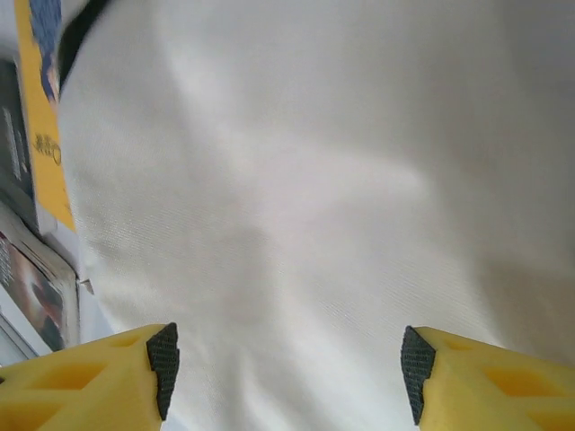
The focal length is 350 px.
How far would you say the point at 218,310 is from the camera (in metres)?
0.187

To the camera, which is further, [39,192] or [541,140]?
[39,192]

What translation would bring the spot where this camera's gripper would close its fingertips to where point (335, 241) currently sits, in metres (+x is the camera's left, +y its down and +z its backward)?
(-0.019, -0.023, -0.050)

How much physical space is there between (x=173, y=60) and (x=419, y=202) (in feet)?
0.414

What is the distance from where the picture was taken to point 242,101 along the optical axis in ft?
0.494

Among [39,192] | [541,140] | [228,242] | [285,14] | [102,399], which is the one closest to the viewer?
[102,399]

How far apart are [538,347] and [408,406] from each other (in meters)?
0.060

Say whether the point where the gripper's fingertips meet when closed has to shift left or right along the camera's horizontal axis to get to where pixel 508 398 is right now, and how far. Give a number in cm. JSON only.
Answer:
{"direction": "right", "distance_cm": 3.6}

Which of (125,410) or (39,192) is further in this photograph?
(39,192)

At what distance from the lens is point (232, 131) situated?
15.7 cm

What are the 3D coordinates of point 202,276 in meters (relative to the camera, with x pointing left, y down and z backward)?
(0.044, 0.032, -0.187)

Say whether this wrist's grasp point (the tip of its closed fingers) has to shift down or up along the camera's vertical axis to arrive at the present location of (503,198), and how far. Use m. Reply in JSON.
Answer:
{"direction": "up", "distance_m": 0.039}

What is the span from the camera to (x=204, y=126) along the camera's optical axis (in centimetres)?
16.3

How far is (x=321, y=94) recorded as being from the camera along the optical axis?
0.133 m

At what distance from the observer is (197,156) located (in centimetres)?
17.0

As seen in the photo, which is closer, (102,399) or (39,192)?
(102,399)

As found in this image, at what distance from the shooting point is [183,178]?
17.7cm

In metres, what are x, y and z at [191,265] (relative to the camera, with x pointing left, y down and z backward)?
(0.050, 0.027, -0.188)

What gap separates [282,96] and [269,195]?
0.138 ft

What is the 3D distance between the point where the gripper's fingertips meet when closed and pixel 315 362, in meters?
0.079

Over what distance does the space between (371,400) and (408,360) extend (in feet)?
0.245

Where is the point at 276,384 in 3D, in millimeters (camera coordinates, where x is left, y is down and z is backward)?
(5, 87, -180)

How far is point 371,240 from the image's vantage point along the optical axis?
0.435ft

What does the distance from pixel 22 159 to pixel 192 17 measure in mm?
240

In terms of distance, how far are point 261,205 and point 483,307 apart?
9.4 centimetres

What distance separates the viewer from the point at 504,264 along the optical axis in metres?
0.106

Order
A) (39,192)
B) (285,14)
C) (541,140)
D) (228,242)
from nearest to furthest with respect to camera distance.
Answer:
(541,140) → (285,14) → (228,242) → (39,192)
